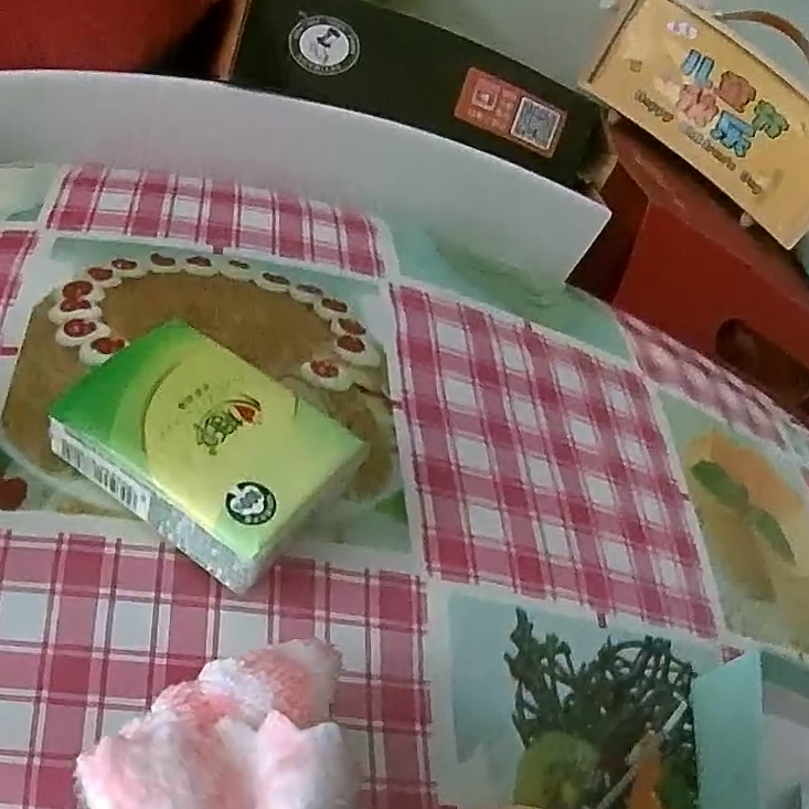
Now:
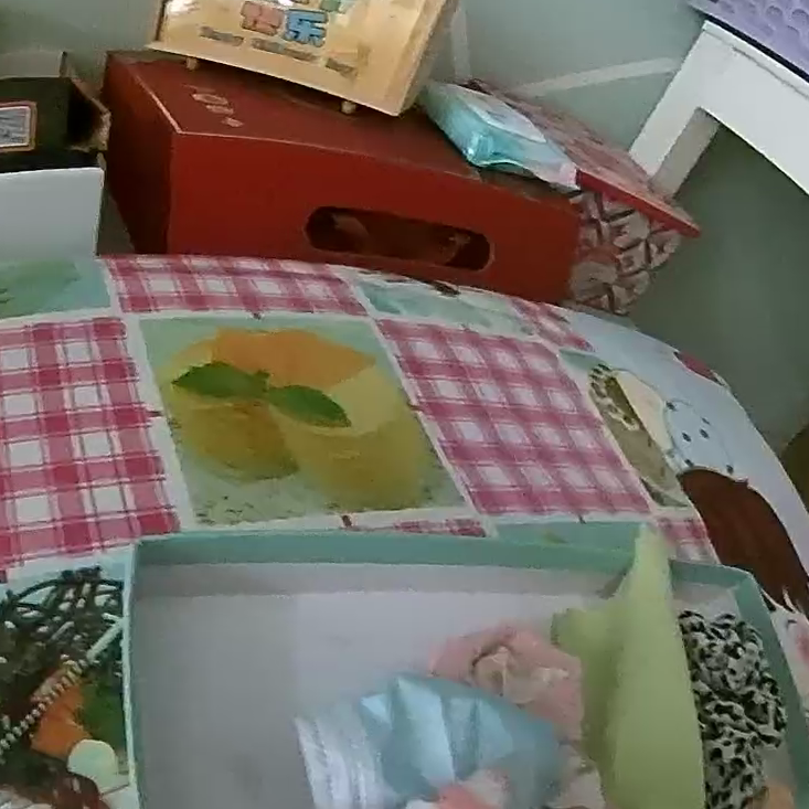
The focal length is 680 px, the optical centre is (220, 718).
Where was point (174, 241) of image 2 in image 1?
[622, 299]
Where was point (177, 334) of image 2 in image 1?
[685, 419]
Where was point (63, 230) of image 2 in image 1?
[555, 250]
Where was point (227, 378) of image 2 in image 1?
[724, 482]
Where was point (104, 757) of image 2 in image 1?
out of view
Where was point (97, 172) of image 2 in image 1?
[606, 212]
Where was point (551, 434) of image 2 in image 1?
out of view
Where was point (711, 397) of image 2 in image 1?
out of view
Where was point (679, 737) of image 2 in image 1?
out of view
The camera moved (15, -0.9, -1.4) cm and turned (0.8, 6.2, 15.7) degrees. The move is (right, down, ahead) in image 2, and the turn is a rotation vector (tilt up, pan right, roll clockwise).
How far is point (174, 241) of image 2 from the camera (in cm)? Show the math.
In image 1: (622, 299)
Lens distortion: too large to triangulate
Estimated depth ~ 31.8 cm
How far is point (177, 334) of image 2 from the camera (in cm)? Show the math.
In image 1: (685, 419)
Lens distortion: too large to triangulate
Estimated depth ~ 25.2 cm
